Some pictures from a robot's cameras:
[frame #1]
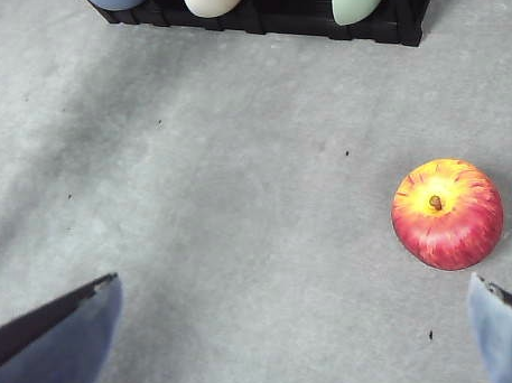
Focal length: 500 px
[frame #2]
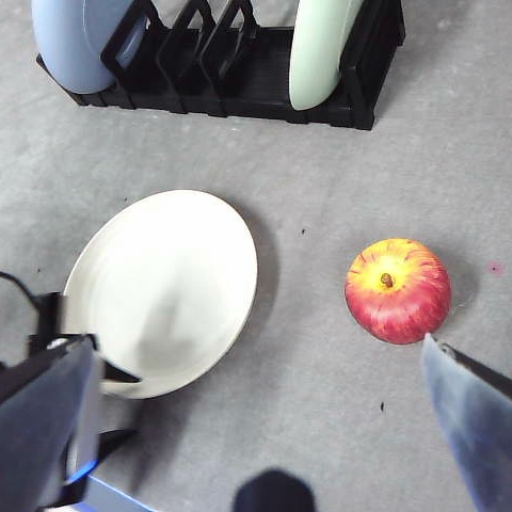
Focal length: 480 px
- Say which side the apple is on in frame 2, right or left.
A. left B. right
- B
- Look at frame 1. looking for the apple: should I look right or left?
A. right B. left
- A
